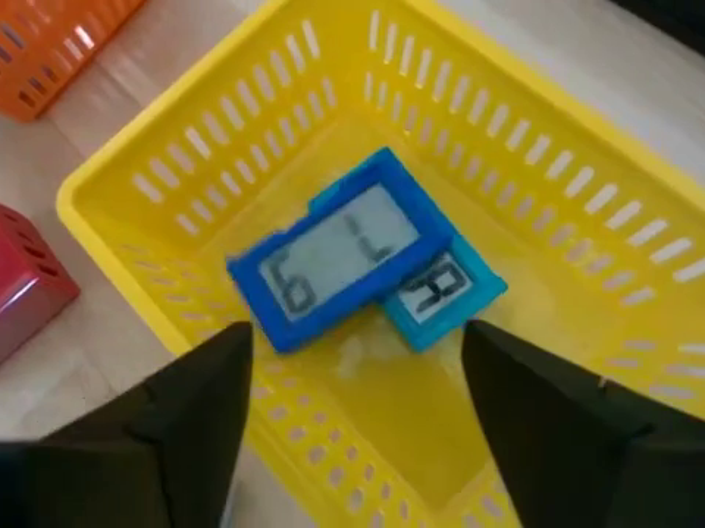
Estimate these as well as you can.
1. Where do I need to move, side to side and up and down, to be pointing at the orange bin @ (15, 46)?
12.2 cm to the left, then 6.9 cm up
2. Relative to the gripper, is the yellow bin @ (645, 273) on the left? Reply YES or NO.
NO
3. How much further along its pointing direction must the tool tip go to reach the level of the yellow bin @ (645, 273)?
2.7 cm
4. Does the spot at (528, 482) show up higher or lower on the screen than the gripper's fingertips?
lower
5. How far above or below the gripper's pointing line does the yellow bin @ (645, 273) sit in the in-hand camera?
0.6 cm up
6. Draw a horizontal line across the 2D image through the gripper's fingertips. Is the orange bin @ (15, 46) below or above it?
above
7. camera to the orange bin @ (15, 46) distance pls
17.3 cm
